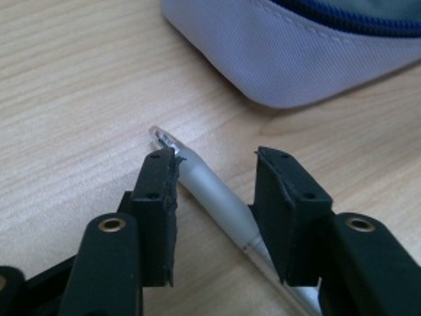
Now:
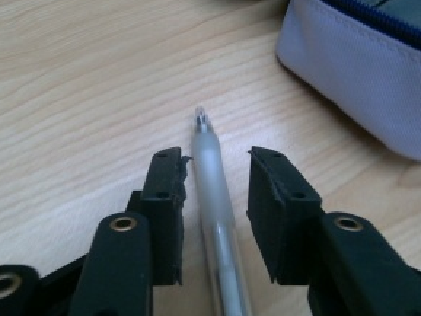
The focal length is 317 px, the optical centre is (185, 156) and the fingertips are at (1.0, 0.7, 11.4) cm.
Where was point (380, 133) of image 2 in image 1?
[237, 80]
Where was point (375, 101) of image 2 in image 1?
[227, 47]
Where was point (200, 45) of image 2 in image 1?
out of view
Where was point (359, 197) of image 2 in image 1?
[219, 145]
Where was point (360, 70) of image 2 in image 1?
[212, 15]
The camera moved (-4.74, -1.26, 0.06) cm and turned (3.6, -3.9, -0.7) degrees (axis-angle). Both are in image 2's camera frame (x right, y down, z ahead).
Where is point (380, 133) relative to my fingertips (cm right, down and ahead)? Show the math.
Same point in image 1: (237, 80)
Lens distortion: small
With the camera's turn undone = (237, 80) rotated by (-3.6, 3.9, 0.7) degrees = (259, 101)
Disparity in x = 259 − 380 = -121 px
Pixels from centre = 259 − 185 = 74 px
Depth = (focal length × move right − pixels from centre × move ahead) ÷ disparity = (317 × (-4.74) − 74 × 0.06) ÷ (-121) = (-1502.58 − 4.44) ÷ (-121) = -1507.02 ÷ (-121) = 12.5 cm
Right of the camera = (x − centre x) × depth ÷ focal length = (380 − 185) × 12.5 ÷ 317 = 7.7 cm
Down from the camera = (y − centre y) × depth ÷ focal length = (133 − 156) × 12.5 ÷ 317 = -0.9 cm
From the fingertips = (right, down, depth) − fingertips = (7.7, -0.9, 12.5) − (1.0, 0.7, 11.4) = (6.7, -1.6, 1.1) cm
Between the fingers? no
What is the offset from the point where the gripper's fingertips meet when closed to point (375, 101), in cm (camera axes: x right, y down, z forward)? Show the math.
Same point in image 1: (227, 47)
Lens distortion: small
With the camera's turn undone = (227, 47) rotated by (-3.6, 3.9, 0.7) degrees = (249, 68)
Disparity in x = 249 − 375 = -126 px
Pixels from centre = 249 − 185 = 64 px
Depth = (focal length × move right − pixels from centre × move ahead) ÷ disparity = (317 × (-4.74) − 64 × 0.06) ÷ (-126) = (-1502.58 − 3.84) ÷ (-126) = -1506.42 ÷ (-126) = 12.0 cm
Right of the camera = (x − centre x) × depth ÷ focal length = (375 − 185) × 12.0 ÷ 317 = 7.2 cm
Down from the camera = (y − centre y) × depth ÷ focal length = (101 − 156) × 12.0 ÷ 317 = -2.1 cm
From the fingertips = (right, down, depth) − fingertips = (7.2, -2.1, 12.0) − (1.0, 0.7, 11.4) = (6.2, -2.8, 0.6) cm
Between the fingers? no
